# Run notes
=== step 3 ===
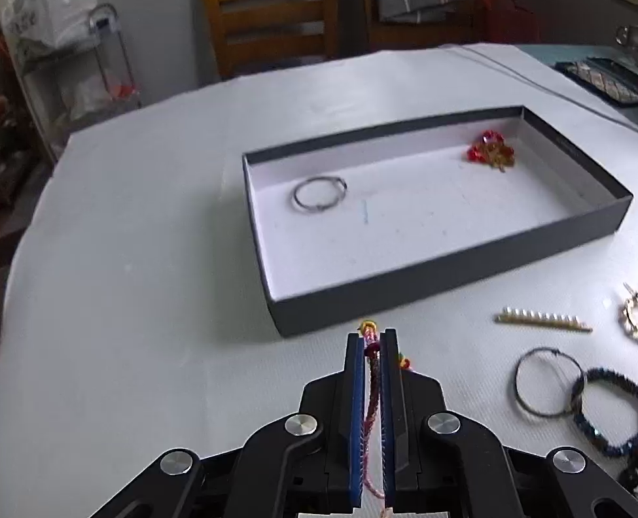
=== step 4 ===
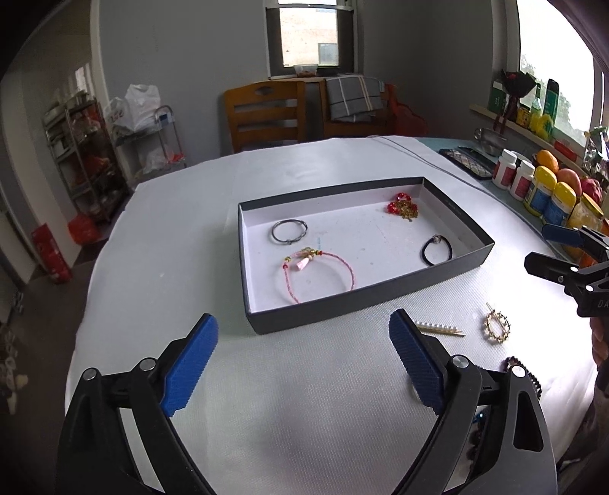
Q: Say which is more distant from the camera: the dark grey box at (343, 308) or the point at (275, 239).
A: The point at (275, 239)
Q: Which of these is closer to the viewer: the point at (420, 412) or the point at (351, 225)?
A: The point at (420, 412)
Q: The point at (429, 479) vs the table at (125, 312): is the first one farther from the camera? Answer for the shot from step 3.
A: No
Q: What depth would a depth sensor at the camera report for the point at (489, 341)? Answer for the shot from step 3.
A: 24 cm
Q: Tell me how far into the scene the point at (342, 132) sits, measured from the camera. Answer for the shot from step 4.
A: 111 cm
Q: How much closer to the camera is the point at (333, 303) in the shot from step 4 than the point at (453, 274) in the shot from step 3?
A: 6 cm
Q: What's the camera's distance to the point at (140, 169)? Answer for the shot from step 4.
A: 102 cm
